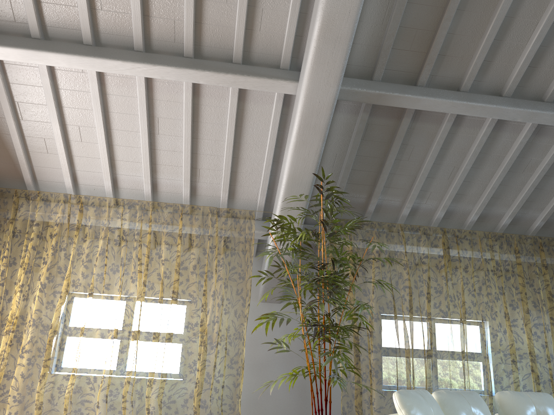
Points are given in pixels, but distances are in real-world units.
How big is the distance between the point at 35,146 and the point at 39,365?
9469mm

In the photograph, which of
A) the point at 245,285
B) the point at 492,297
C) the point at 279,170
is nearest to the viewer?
the point at 279,170

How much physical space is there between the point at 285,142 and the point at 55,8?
238cm

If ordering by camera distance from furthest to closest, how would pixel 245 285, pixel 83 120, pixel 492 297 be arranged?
pixel 245 285 → pixel 492 297 → pixel 83 120

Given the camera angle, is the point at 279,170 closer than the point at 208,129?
No

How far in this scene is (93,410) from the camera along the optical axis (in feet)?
38.0

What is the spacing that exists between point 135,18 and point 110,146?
58.8 inches

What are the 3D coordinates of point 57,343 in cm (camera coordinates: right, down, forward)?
(-551, 343, 1204)

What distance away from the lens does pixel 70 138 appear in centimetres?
491

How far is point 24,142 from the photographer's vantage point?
4944 millimetres

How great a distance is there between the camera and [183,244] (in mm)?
12885

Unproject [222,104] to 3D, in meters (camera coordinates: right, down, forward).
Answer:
(-0.53, -1.00, 4.64)

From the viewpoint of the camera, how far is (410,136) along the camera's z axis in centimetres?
495

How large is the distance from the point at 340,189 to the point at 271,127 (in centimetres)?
116

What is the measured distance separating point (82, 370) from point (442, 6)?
11.9 m

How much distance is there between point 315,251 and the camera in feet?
20.5

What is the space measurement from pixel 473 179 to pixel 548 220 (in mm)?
1330

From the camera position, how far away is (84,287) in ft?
42.6

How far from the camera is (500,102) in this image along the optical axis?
4449mm

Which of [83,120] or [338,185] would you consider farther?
[338,185]

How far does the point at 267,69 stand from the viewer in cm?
426

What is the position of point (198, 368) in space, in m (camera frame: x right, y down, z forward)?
(-2.69, 5.54, 16.53)

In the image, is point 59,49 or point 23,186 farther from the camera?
point 23,186
